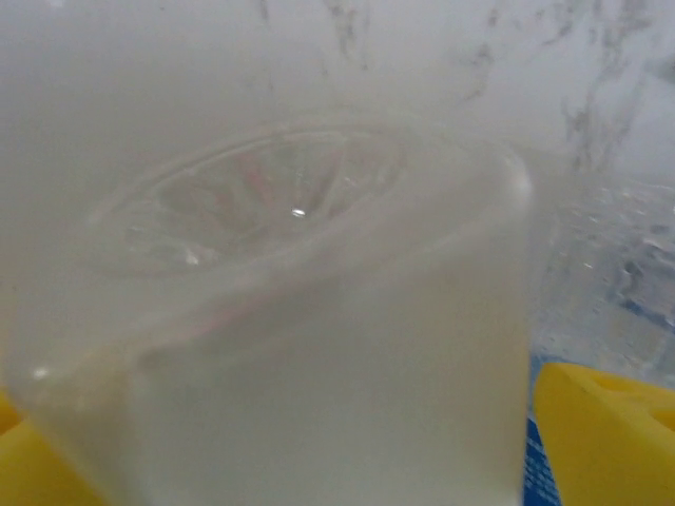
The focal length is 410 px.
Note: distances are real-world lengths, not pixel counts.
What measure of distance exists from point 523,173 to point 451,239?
0.101ft

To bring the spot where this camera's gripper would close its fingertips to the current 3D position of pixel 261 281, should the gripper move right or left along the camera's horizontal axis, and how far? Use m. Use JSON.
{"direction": "left", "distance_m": 0.018}

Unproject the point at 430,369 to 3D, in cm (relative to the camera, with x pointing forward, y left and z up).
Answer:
(13.7, -3.1, -3.9)

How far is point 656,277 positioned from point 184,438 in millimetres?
218

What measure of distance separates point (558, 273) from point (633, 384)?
0.279ft

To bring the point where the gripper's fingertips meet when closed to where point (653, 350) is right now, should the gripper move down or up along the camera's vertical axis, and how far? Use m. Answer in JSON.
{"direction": "down", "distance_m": 0.026}

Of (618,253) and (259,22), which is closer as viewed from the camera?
(259,22)

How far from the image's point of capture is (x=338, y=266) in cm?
10.3

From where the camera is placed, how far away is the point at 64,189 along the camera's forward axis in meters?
0.070

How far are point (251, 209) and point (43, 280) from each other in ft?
0.132

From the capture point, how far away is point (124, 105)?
7.0 cm

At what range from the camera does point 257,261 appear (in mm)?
93

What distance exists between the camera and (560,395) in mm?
83

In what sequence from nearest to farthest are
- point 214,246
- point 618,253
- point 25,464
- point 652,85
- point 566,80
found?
point 25,464 → point 214,246 → point 566,80 → point 652,85 → point 618,253

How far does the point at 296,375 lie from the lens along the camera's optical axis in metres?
0.107

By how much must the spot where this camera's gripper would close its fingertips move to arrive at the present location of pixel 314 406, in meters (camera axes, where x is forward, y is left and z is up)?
(0.018, 0.007, -0.013)

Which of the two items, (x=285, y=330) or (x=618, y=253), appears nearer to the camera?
(x=285, y=330)

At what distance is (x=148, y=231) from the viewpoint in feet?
0.261

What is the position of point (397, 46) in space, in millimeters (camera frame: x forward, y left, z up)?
(89, -13, 44)

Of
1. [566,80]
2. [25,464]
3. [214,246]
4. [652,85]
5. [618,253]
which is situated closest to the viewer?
[25,464]

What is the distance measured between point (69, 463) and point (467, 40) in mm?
119

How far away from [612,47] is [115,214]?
0.141 m

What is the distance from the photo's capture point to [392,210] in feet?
0.347

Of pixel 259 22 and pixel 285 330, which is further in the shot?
pixel 285 330

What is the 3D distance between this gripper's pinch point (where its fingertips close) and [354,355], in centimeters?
2.0

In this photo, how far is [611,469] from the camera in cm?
6.9

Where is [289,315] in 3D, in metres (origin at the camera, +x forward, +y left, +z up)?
(0.100, 0.011, -0.016)
